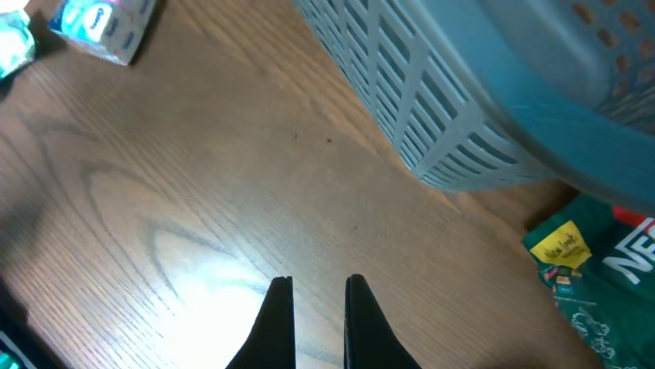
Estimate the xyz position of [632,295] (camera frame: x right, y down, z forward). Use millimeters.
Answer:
(246, 90, 263)

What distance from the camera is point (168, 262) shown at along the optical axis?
0.37m

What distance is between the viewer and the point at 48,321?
36.4 cm

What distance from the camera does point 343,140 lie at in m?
0.38

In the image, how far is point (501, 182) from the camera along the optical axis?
0.18 meters

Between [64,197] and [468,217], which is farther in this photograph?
[64,197]

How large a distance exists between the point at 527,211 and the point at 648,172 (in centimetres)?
30.3

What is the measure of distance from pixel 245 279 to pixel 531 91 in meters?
0.33

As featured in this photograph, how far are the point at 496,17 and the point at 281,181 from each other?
295 millimetres

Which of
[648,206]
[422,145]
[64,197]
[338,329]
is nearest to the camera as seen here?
[648,206]

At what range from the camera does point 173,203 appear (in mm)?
378

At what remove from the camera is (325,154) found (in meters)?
0.38

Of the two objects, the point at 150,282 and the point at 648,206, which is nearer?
the point at 648,206

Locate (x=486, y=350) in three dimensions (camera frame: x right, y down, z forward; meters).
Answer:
(0.159, 0.164, 0.324)

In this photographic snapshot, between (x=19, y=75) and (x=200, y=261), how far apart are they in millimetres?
351

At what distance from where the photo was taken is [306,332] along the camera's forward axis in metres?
0.34

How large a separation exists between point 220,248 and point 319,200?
0.397ft

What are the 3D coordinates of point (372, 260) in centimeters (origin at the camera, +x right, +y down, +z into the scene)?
(5.0, 8.2, 34.9)

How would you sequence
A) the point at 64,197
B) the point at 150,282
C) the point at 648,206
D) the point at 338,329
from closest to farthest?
the point at 648,206, the point at 338,329, the point at 150,282, the point at 64,197

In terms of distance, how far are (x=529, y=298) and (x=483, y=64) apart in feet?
1.07

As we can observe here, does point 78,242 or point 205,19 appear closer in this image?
point 78,242

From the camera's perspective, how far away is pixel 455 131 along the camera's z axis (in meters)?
0.16

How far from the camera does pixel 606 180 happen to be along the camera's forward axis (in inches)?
3.08
